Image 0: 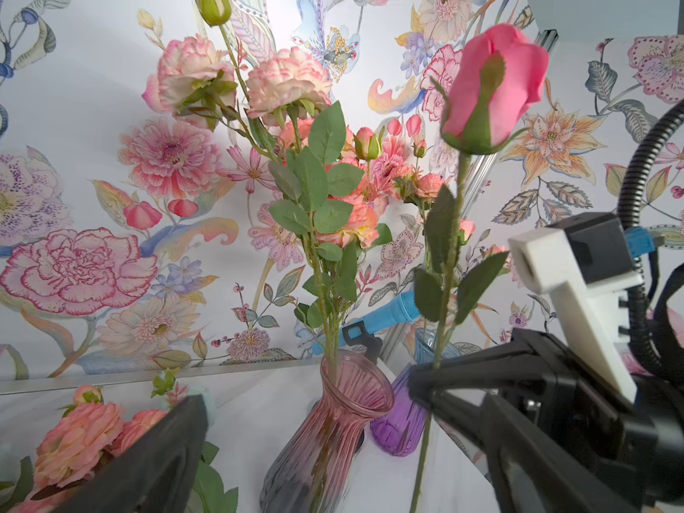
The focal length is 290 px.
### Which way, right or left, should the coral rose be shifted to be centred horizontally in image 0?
right

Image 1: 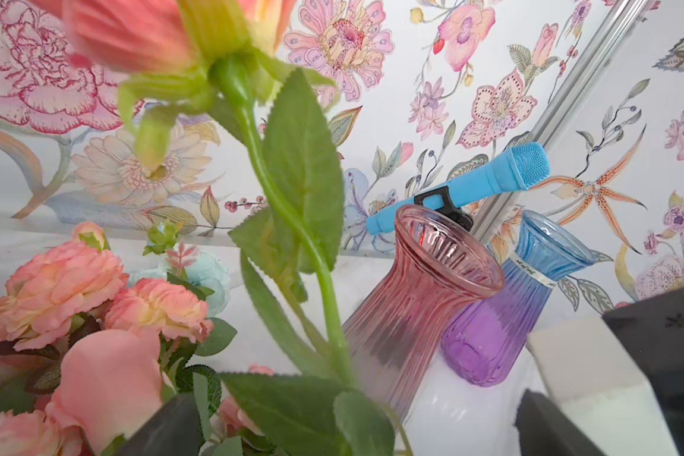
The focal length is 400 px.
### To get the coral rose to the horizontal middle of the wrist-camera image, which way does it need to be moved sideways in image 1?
right

